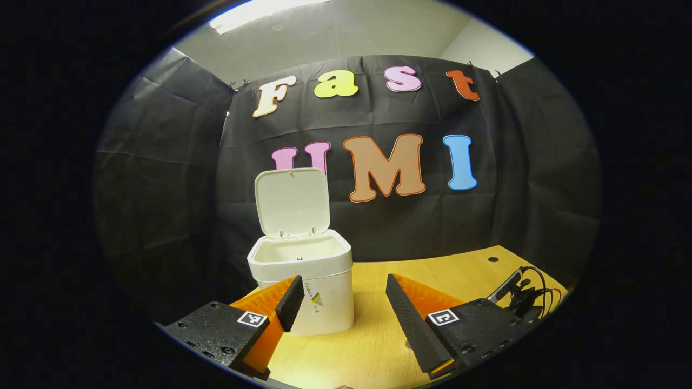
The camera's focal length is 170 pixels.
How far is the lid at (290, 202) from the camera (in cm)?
44.5
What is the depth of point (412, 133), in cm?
64.0
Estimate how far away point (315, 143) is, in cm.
71.6
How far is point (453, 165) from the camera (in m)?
0.62
